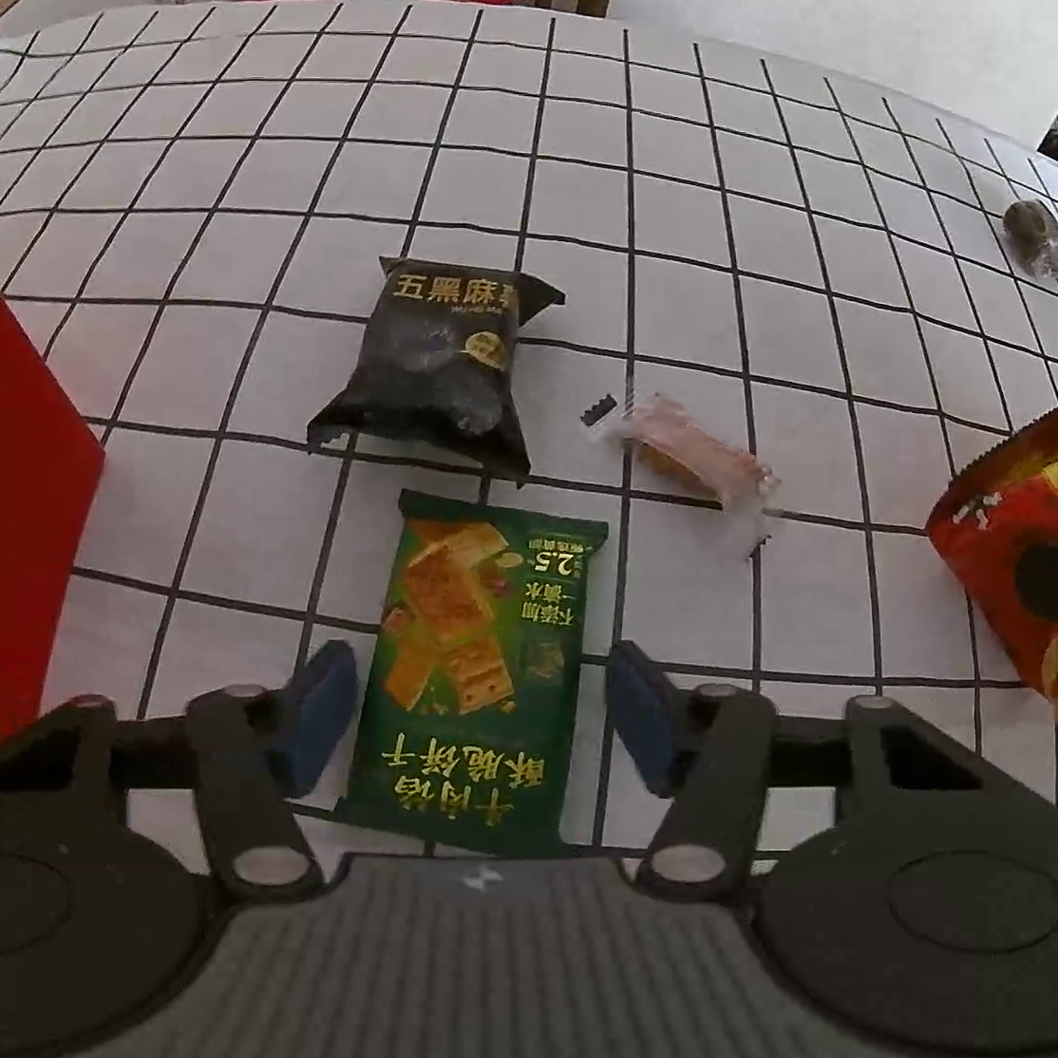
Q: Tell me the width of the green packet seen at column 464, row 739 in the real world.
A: The green packet seen at column 464, row 739: about 4.7 centimetres.
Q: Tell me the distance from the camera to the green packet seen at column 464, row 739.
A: About 14.8 centimetres.
